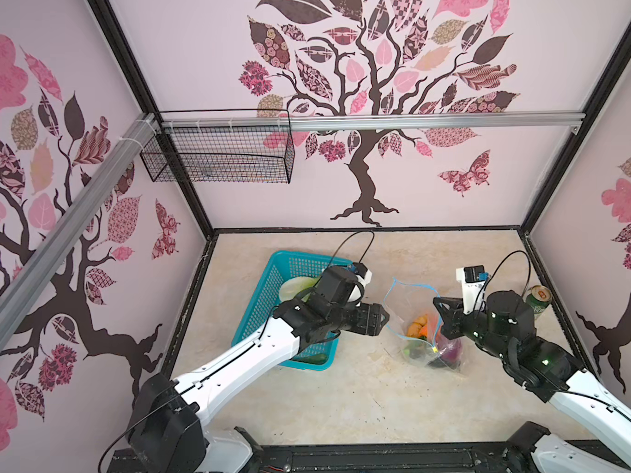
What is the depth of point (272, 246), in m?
1.209
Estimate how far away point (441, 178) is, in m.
1.137
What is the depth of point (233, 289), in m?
1.090
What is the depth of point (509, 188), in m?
1.165
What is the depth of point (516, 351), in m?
0.546
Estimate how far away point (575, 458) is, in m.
0.585
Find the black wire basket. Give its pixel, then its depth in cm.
(189, 146), 96.5 cm
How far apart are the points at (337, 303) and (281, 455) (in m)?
0.421
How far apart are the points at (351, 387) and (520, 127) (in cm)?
89.1
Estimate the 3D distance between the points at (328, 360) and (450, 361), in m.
0.308
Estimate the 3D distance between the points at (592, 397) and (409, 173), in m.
0.815
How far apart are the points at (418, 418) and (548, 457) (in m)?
0.299
